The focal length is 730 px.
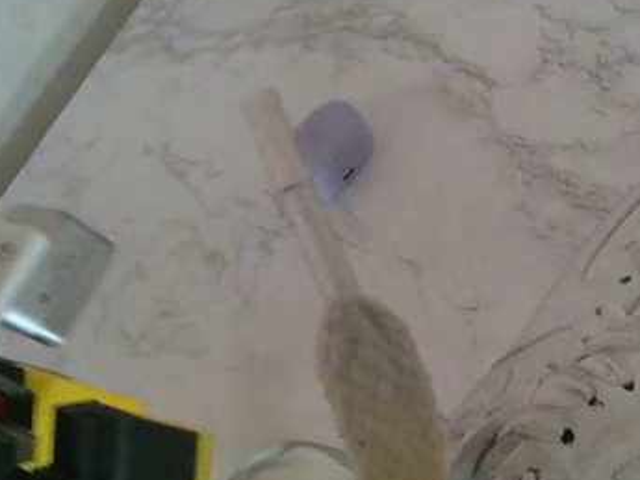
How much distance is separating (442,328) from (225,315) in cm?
13.5

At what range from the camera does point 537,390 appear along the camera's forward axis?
18.2cm

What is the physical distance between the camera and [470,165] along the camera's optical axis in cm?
36.3

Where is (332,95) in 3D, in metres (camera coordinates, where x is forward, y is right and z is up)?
(0.453, 0.009, 0.088)

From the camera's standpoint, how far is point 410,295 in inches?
13.51

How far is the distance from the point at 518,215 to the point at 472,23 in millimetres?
141

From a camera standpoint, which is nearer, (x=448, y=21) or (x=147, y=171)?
(x=448, y=21)

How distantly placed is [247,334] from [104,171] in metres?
0.226

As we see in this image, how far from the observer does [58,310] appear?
0.851ft

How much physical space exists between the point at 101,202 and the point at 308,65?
0.179 meters

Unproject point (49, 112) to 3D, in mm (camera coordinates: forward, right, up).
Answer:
(717, -250, 118)

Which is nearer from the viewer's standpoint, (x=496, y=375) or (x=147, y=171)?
(x=496, y=375)

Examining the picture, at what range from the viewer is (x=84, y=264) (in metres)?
0.266

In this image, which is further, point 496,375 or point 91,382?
point 91,382

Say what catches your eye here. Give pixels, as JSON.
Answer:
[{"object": "lace", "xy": [375, 403]}]

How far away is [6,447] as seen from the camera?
22.9 centimetres

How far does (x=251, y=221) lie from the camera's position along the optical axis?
435mm

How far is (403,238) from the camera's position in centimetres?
36.4
